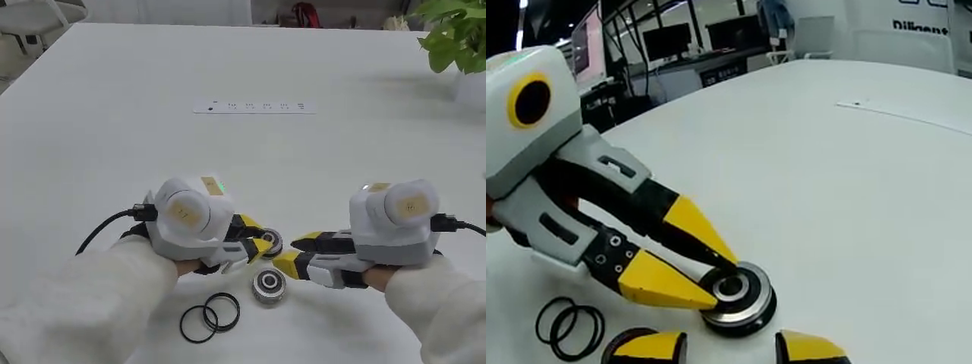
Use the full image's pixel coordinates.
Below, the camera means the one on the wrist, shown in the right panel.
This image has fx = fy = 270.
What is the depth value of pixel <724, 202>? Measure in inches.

9.5in.

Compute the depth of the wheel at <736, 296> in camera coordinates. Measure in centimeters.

12.9cm.

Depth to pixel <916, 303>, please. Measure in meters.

0.114m.

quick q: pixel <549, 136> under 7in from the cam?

Yes.

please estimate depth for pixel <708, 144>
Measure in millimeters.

370mm.

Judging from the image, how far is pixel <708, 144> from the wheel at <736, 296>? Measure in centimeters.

26.6cm.

